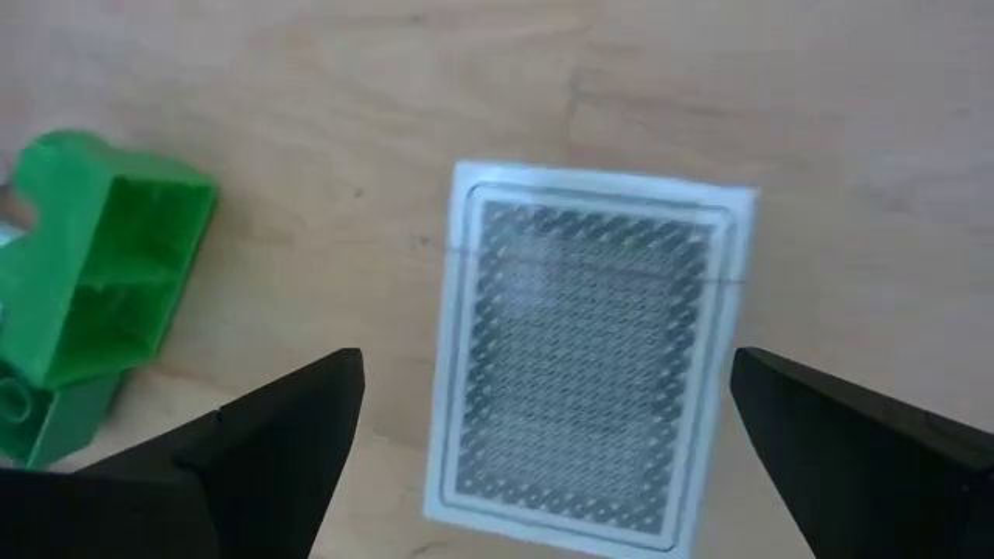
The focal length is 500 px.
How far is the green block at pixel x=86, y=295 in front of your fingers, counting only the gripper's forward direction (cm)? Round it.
3cm
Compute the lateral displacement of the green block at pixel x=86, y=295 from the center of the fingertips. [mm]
left 121mm
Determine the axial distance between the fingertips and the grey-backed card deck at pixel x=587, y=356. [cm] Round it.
1cm
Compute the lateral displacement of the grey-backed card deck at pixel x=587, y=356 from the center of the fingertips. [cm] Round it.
right 1cm
